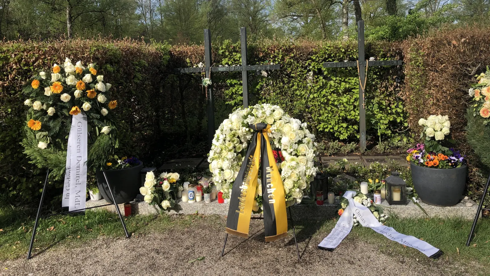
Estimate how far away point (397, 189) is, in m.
3.438
